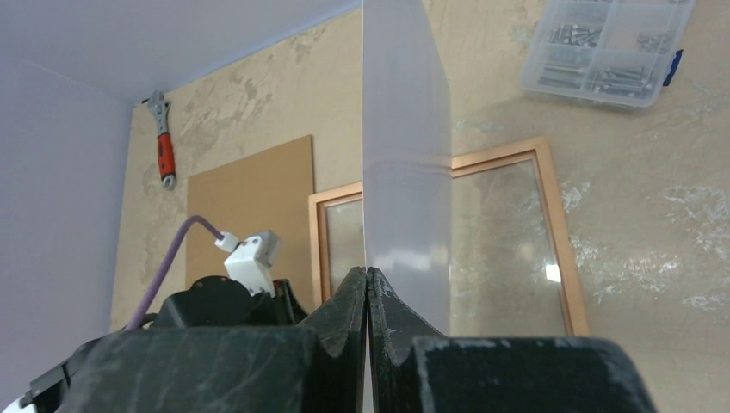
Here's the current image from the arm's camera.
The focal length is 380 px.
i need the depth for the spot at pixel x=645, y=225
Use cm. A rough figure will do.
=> 38 cm or so.
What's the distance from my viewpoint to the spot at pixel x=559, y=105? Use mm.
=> Somewhere near 433 mm.
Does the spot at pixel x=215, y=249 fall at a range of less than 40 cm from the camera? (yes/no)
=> no
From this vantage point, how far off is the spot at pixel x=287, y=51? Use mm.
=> Roughly 667 mm from the viewpoint.
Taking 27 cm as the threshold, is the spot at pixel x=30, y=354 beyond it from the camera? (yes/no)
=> yes
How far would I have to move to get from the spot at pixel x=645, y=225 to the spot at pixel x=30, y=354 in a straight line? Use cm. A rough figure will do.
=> approx 99 cm
